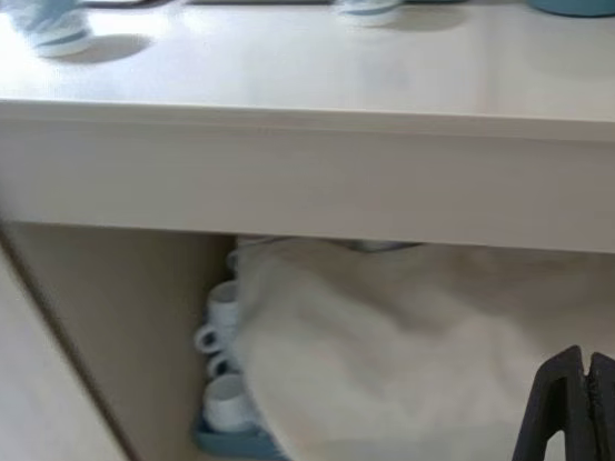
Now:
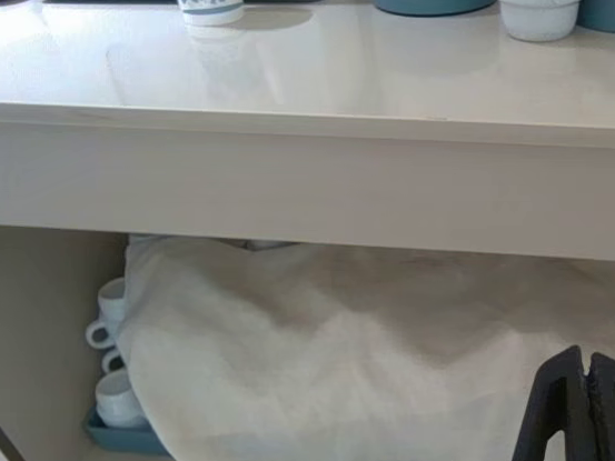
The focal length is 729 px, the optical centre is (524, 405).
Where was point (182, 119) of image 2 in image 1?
[386, 122]
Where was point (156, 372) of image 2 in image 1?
[275, 377]
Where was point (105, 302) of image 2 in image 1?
[215, 306]
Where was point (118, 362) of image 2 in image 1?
[224, 367]
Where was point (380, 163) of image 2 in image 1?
[586, 167]
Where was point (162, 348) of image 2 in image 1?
[281, 352]
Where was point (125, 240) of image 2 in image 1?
[233, 242]
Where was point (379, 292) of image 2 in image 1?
[508, 295]
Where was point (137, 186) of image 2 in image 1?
[322, 189]
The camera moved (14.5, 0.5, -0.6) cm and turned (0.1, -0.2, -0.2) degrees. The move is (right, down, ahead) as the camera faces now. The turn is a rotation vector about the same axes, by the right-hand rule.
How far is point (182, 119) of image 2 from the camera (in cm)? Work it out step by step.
Match in image 1: (386, 122)
Lens distortion: small
Without the rotation = (386, 122) rotated by (-0.1, 0.2, 0.2) degrees = (390, 123)
Disparity in x = 390 - 182 = 208 px
Pixels from centre = 390 - 524 = -134 px
Depth = (focal length * move right - pixels from centre * move ahead) / disparity = (729 * 14.5 - (-134) * (-0.6)) / 208 = (10570.5 - 80.4) / 208 = 10490.1 / 208 = 50.4 cm
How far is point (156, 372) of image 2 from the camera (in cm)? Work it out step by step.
Match in image 1: (275, 377)
Lens distortion: small
Without the rotation = (275, 377) rotated by (-0.1, 0.2, 0.2) degrees = (278, 377)
Disparity in x = 278 - 156 = 122 px
Pixels from centre = 278 - 524 = -246 px
Depth = (focal length * move right - pixels from centre * move ahead) / disparity = (729 * 14.5 - (-246) * (-0.6)) / 122 = (10570.5 - 147.6) / 122 = 10422.9 / 122 = 85.4 cm
